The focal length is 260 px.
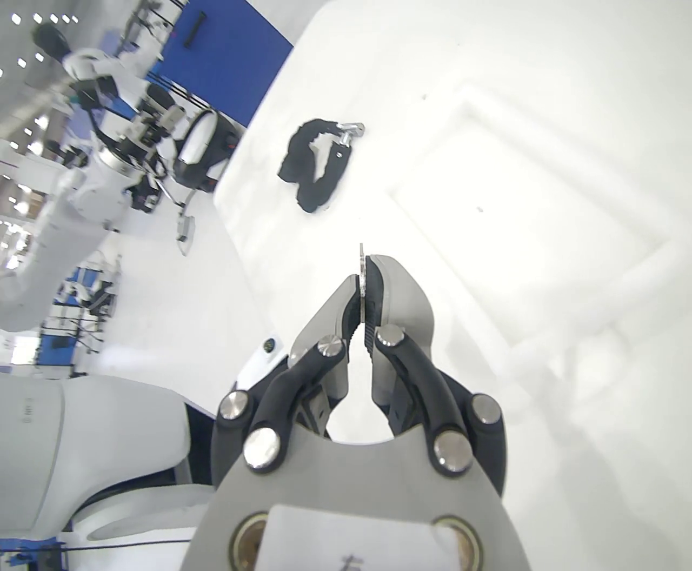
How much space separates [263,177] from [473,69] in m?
0.435

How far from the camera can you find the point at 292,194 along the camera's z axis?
484mm

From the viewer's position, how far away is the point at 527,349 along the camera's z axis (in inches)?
8.09

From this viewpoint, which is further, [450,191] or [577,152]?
[450,191]

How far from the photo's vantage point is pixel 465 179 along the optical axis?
27.5cm

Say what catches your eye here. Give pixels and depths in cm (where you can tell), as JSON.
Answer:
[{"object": "thin metal key", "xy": [362, 258]}, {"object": "lock", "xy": [314, 163], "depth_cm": 45.7}]

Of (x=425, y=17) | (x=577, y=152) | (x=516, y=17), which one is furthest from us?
(x=425, y=17)

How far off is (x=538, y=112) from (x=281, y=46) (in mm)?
1221

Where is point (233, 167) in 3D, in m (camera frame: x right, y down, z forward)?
(-0.314, -0.288, 0.682)

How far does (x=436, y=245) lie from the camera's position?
0.922 ft

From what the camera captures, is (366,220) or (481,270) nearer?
(481,270)

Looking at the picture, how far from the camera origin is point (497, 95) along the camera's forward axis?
0.277m

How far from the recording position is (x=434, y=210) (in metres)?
0.290

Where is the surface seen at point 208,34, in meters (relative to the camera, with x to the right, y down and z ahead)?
(-0.520, -0.873, 0.869)

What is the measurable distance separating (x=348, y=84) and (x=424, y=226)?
0.340 meters

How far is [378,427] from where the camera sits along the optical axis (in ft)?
0.891

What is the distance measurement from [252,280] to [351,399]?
0.953 feet

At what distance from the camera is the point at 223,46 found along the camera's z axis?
91.3cm
